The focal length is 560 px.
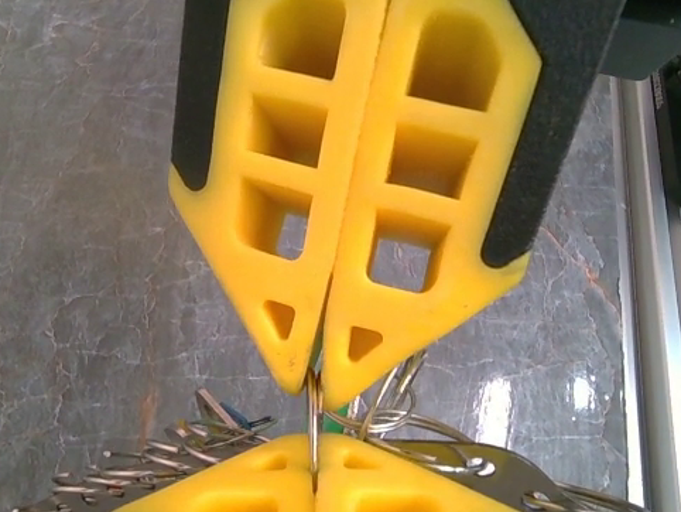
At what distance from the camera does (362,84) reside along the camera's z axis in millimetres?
70

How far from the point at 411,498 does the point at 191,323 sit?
0.565 ft

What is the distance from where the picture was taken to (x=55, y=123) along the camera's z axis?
0.888 feet

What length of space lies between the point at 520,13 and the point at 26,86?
29.0 cm

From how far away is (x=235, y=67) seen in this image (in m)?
0.07

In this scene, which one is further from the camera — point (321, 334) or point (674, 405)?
point (674, 405)

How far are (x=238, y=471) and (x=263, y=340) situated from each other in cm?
1.9

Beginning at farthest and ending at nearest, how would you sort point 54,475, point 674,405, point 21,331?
point 674,405
point 21,331
point 54,475

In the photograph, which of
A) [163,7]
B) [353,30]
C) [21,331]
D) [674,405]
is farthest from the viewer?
[163,7]

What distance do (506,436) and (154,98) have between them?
0.24m

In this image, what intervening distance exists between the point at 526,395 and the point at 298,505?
0.19 m

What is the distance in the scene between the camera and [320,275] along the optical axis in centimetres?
7.7

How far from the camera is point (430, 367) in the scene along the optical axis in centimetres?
23.9

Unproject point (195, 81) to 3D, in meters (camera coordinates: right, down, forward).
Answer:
(-0.019, -0.023, 0.073)

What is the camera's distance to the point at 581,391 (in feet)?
0.81

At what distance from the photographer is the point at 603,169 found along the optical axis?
326 millimetres

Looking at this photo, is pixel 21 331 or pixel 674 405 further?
pixel 674 405

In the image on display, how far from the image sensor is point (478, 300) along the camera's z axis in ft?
0.25

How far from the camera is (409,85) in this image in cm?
7.2

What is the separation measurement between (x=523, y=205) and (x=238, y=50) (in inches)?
1.63

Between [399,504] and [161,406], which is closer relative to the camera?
[399,504]

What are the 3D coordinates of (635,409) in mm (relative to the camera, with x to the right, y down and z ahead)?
(128, 67, 247)

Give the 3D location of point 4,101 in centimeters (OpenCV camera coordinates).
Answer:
(-17.1, -7.9, 27.2)
